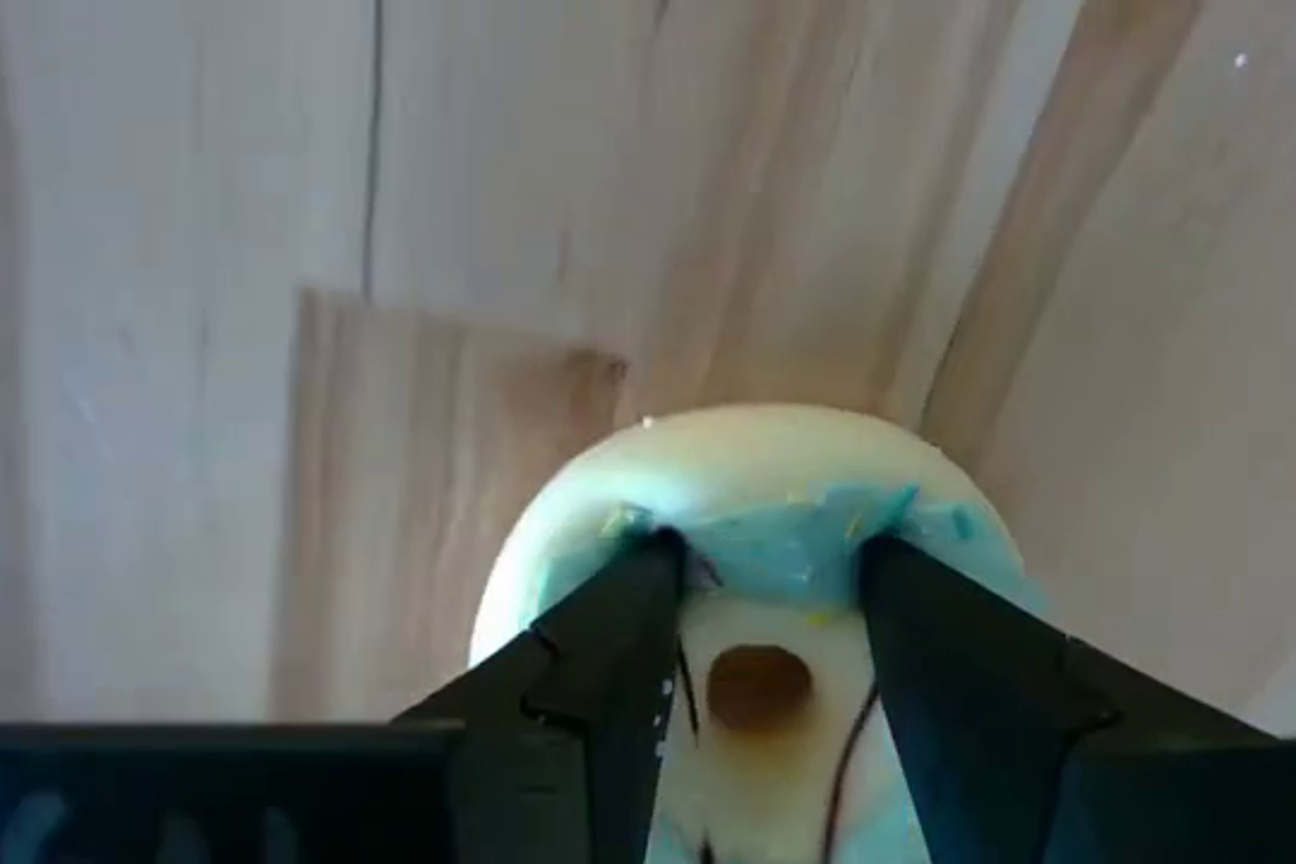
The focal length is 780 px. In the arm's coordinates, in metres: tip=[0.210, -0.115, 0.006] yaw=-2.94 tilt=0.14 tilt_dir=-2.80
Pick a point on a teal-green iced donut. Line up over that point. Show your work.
Teal-green iced donut: at (759, 483)
Going straight down, the gripper lands at: (788, 575)
Gap right in the image: about -0.005 m
Gap up in the image: about 0.018 m
Image right, in the arm's axes = (cos(yaw), sin(yaw)) = (cos(-2.94), sin(-2.94)) = (-0.980, -0.200)
Image up, in the arm's axes = (-sin(yaw), cos(yaw)) = (0.200, -0.980)
Move = gap right * image right + gap up * image up = -0.005 * (-0.980, -0.200) + 0.018 * (0.200, -0.980) = (0.009, -0.017) m
Goal = tip + move = (0.210, -0.115) + (0.009, -0.017) = (0.219, -0.132) m
Distance to move = sqrt(0.009^2 + (-0.017)^2) = 0.019 m
Already lined up (within 0.02 m)? 0.019 < 0.02, so yes
